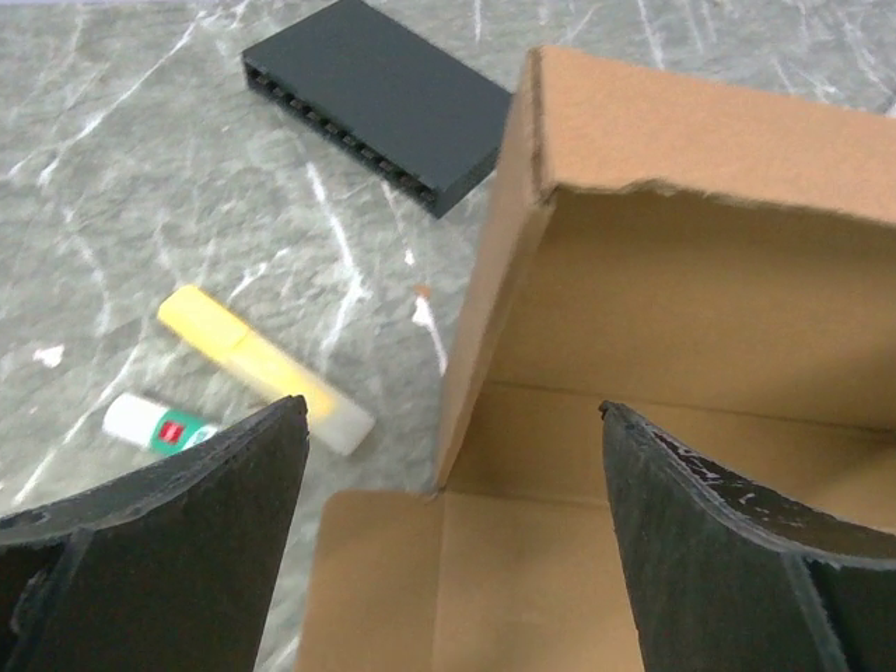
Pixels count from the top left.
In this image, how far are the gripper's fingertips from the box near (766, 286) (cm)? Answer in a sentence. The gap from the gripper tips to the box near (766, 286) is around 13.3 cm.
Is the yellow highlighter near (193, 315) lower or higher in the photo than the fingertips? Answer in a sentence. In the photo, the yellow highlighter near (193, 315) appears higher than the fingertips.
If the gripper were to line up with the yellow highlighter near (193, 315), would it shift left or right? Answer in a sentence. In this image, the yellow highlighter near (193, 315) sits on the gripper's left.
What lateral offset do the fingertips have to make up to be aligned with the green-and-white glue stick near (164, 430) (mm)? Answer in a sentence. Measured sideways from the fingers, the position of the green-and-white glue stick near (164, 430) is 127 mm to the left.
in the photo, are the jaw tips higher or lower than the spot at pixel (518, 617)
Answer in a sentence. The jaw tips are higher in the photo.
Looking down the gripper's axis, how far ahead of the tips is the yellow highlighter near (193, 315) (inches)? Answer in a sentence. Projected onto the approach axis, the distance from the fingertips to the yellow highlighter near (193, 315) comes to 4.2 in.
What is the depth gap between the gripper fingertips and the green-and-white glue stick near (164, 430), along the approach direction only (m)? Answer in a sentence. Along the gripper's pointing direction, the green-and-white glue stick near (164, 430) lies ahead of the fingertips by 0.049 m.
